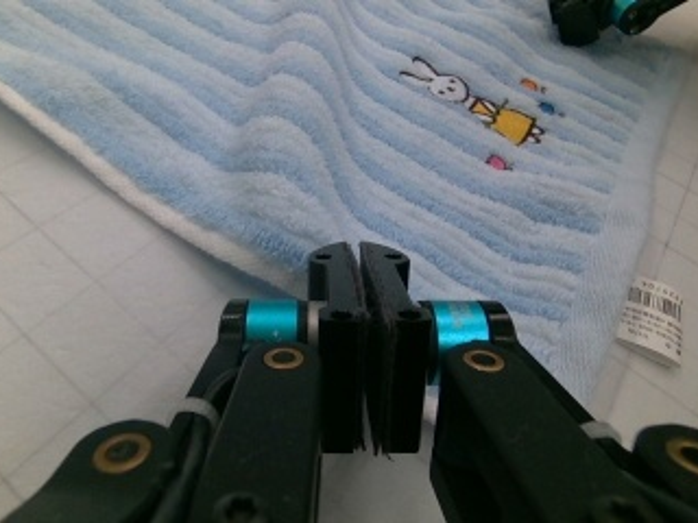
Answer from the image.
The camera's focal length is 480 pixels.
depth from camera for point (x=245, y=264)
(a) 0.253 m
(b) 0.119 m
(b)
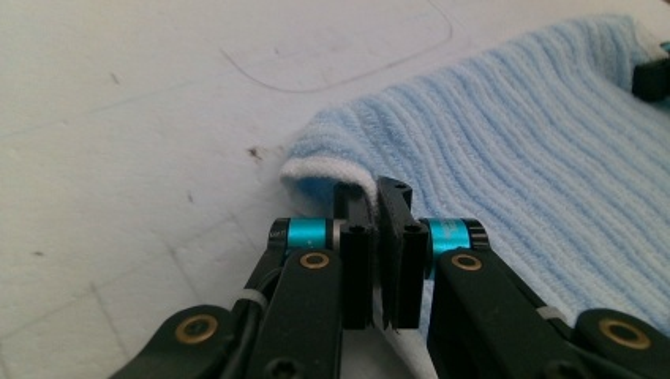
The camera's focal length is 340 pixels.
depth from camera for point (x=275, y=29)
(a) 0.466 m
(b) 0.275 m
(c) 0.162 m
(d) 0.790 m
(c)
